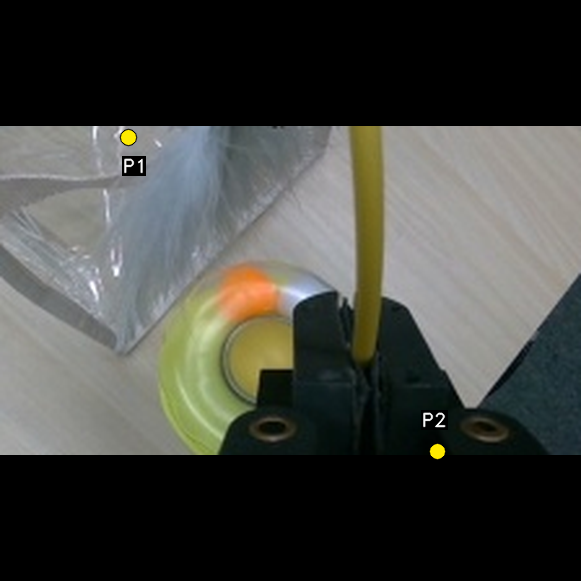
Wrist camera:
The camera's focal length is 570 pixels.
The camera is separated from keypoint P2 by 7 cm.
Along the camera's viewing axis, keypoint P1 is 38 cm out.
